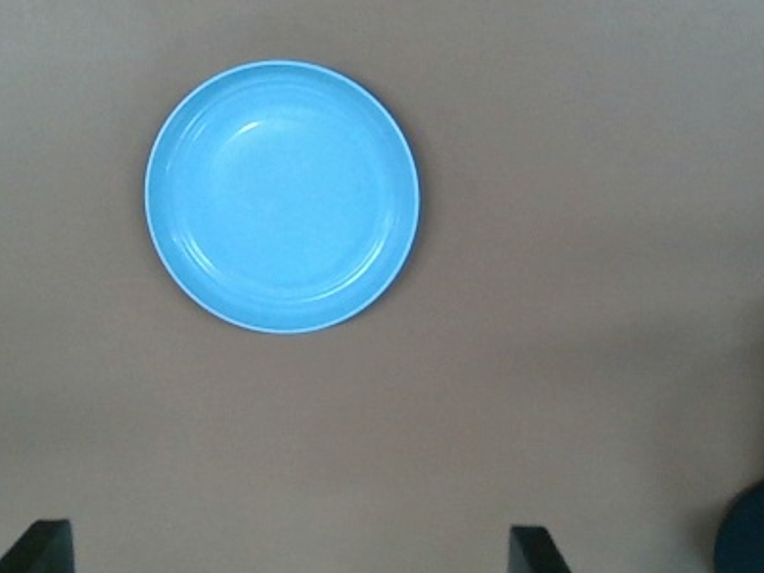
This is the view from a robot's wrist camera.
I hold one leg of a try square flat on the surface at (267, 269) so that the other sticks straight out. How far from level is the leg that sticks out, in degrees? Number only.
89

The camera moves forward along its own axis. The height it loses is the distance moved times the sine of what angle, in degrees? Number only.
75

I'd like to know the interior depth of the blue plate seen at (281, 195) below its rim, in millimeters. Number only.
12

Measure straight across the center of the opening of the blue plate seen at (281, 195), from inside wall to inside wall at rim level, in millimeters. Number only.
189

